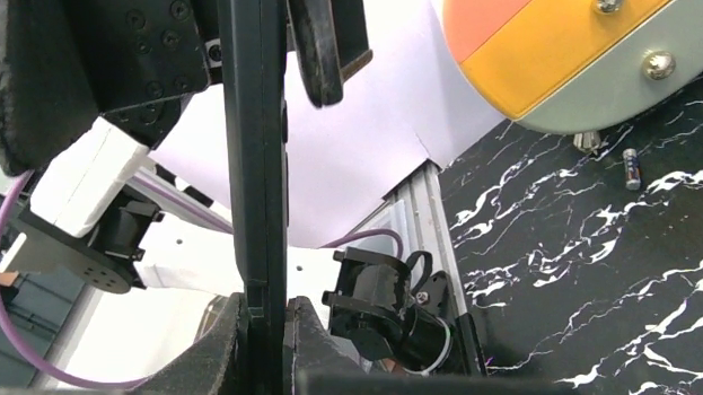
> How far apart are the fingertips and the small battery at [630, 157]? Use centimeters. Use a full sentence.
The distance from the fingertips to the small battery at [630, 157] is 43.3 cm.
